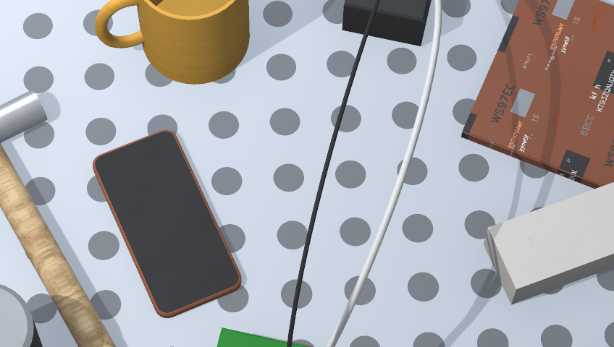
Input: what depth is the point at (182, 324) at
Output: Roughly 1.52 m.
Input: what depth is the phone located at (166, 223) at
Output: Roughly 1.54 m.
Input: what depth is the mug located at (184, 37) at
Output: Roughly 1.53 m.
